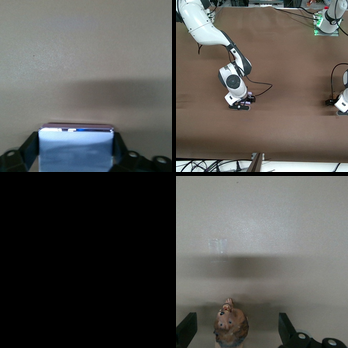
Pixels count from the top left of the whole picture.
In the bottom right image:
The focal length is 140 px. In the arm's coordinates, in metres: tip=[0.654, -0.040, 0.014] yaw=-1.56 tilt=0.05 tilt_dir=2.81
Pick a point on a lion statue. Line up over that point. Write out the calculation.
Lion statue: pixel (230, 326)
Where the gripper would land: (238, 316)
Offset right in the picture ≈ -0.003 m
Offset up in the picture ≈ 0.011 m, after correcting for the viewing angle (in raw pixels, the point is below the landing spot)
Picture right, in the arm's axes = (cos(yaw), sin(yaw)) = (cos(-1.56), sin(-1.56)) = (0.011, -1.000)
Picture up, in the arm's axes = (-sin(yaw), cos(yaw)) = (1.000, 0.011)
Move = offset right × picture right + offset up × picture up = -0.003 × (0.011, -1.000) + 0.011 × (1.000, 0.011) = (0.011, 0.003) m
New position = tip + move = (0.654, -0.040) + (0.011, 0.003) = (0.665, -0.037) m
Length of the move = √(0.011² + 0.003²) = 0.011 m
Lined up before moving (within 0.02 m)? 0.011 < 0.02, so yes
